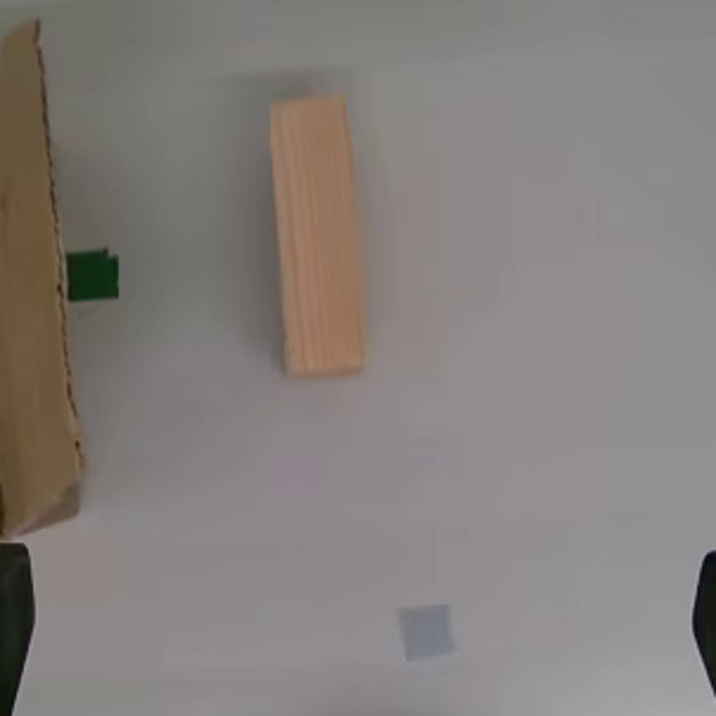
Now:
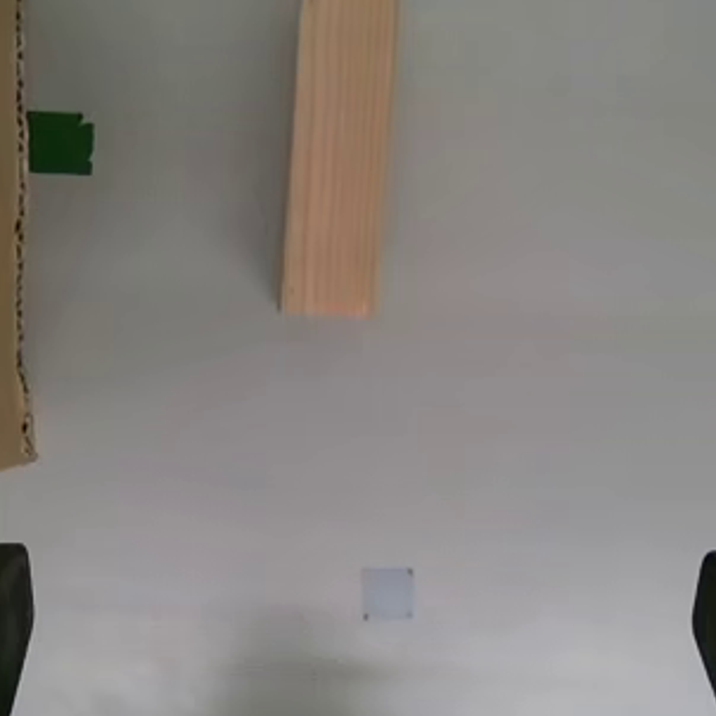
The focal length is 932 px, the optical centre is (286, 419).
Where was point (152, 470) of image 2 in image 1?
[200, 546]
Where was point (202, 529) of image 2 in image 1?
[251, 595]
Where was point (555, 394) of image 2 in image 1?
[550, 428]
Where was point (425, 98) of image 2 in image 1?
[390, 195]
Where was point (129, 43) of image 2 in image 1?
[141, 189]
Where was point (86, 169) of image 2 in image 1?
[115, 293]
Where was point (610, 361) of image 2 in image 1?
[593, 392]
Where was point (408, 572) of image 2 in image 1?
[446, 612]
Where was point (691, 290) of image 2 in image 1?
[652, 320]
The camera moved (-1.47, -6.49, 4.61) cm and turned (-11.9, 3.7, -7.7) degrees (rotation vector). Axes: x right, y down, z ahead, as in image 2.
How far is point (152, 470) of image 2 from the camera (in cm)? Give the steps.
Match in image 1: (200, 546)
Lens distortion: small
Corrected for the turn = (200, 546) rotated by (11.9, -3.7, 7.7) degrees = (136, 336)
Parallax in y = 336 - 470 = -134 px
Pixels from centre = 336 - 419 = -83 px
Depth = (focal length × move down - pixels from centre × move ahead) / parallax = (932 × (-6.49) - (-83) × 4.61) / (-134) = (-6048.68 - (-382.63)) / (-134) = -5666.05 / (-134) = 42.3 cm
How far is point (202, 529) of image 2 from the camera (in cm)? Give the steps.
Match in image 1: (251, 595)
Lens distortion: small
Corrected for the turn = (251, 595) rotated by (11.9, -3.7, 7.7) degrees = (181, 390)
Parallax in y = 390 - 529 = -139 px
Pixels from centre = 390 - 419 = -29 px
Depth = (focal length × move down - pixels from centre × move ahead) / parallax = (932 × (-6.49) - (-29) × 4.61) / (-139) = (-6048.68 - (-133.69)) / (-139) = -5914.99 / (-139) = 42.6 cm
